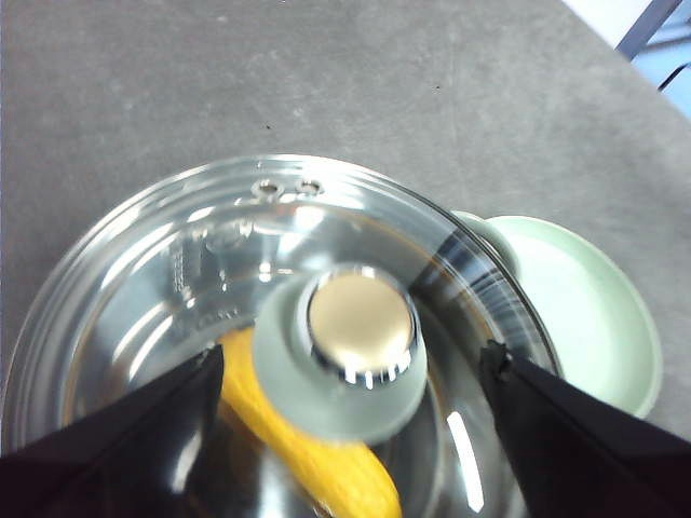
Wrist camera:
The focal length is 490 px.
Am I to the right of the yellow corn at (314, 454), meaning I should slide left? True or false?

true

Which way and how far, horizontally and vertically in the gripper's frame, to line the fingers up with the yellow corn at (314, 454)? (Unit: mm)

20 millimeters to the left; 108 millimeters down

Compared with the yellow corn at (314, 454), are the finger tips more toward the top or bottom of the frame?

top

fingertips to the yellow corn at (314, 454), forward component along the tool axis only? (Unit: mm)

84 millimeters

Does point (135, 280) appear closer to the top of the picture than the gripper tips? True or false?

true

